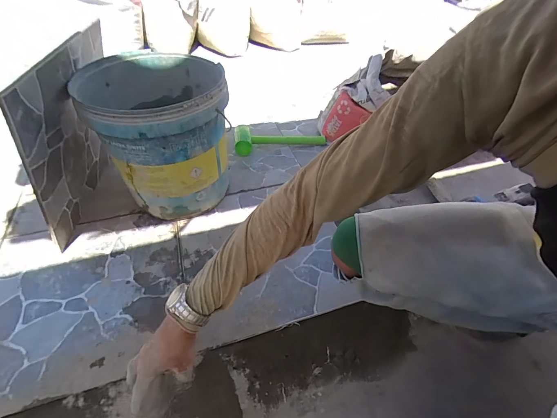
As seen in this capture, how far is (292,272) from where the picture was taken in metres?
0.650

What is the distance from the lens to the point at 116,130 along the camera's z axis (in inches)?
20.39

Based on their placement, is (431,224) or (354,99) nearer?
(431,224)

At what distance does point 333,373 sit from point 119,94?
0.786 m

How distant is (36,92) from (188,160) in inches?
10.66

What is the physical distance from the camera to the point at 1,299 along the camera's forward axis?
1.906ft

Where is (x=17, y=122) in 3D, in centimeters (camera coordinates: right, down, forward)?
(-40.9, -13.6, 43.9)

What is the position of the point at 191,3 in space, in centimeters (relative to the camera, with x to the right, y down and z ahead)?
(-38.2, -90.3, 123.1)

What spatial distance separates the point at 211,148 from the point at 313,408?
1.824ft

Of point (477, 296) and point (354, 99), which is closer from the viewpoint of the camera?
point (477, 296)

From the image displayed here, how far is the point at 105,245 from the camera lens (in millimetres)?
684

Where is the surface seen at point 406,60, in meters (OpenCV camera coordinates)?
(0.411, -0.478, 0.902)

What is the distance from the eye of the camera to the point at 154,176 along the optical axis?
24.16 inches

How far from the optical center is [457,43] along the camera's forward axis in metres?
0.222

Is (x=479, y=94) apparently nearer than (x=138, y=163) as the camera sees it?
Yes

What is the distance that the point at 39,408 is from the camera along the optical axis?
0.467 metres

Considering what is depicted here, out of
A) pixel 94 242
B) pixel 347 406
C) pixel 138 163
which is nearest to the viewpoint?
pixel 347 406

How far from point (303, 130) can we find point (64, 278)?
0.837m

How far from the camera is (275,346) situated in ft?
1.826

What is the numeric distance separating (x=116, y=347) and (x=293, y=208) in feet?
1.472

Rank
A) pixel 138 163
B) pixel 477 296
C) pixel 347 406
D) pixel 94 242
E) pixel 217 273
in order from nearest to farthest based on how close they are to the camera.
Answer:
pixel 217 273 → pixel 477 296 → pixel 347 406 → pixel 138 163 → pixel 94 242

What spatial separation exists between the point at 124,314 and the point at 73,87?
1.638 feet

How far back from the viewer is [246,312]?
1.933ft
